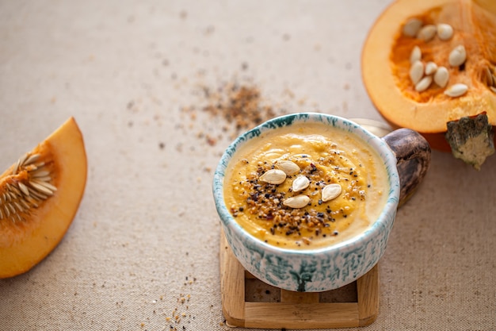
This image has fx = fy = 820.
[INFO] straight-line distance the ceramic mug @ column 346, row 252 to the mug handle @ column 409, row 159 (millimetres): 102
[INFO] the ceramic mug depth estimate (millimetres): 492
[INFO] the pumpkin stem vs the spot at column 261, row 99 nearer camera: pumpkin stem
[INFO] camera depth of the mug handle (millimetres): 560
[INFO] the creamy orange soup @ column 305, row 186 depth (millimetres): 522
